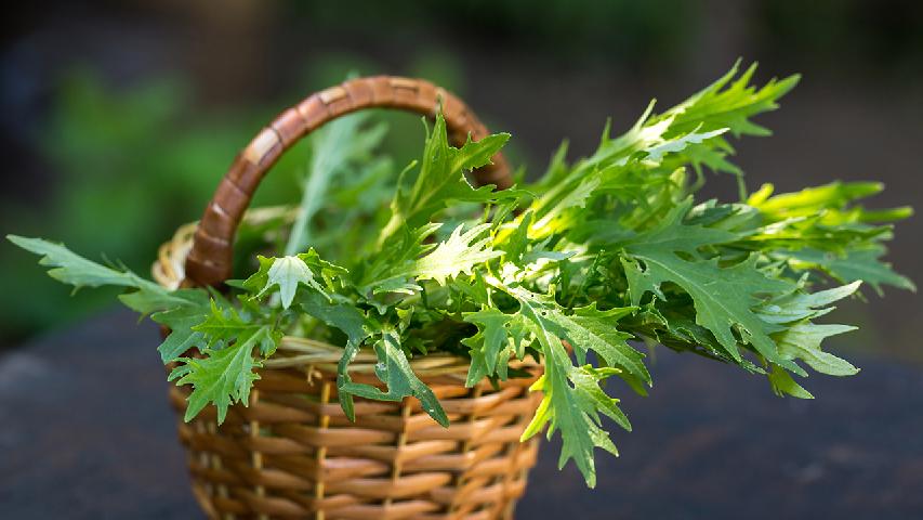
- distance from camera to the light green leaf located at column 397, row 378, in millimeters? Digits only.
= 631
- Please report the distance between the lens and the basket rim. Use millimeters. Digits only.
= 660
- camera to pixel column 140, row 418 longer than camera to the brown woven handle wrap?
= yes
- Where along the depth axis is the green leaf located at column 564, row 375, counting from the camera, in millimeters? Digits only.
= 624
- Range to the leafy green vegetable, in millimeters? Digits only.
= 675
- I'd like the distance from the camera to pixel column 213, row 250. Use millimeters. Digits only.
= 698
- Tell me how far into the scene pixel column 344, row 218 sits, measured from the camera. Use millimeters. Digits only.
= 871
